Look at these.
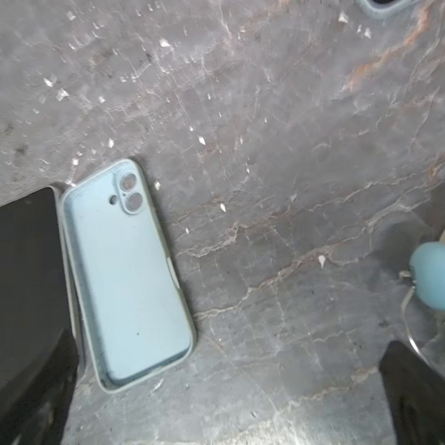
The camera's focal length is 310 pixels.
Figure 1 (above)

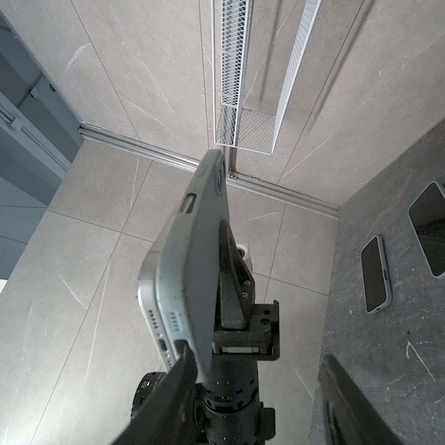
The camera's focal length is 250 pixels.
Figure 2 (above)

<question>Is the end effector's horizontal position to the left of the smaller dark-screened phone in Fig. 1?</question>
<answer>No</answer>
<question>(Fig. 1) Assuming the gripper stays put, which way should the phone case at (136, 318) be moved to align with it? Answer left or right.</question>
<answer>right</answer>
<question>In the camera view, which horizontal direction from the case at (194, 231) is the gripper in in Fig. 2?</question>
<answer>right</answer>
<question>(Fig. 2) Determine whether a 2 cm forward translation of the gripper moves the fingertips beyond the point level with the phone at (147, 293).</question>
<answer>Yes</answer>
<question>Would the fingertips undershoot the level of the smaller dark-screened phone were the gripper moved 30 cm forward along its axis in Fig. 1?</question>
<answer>No</answer>
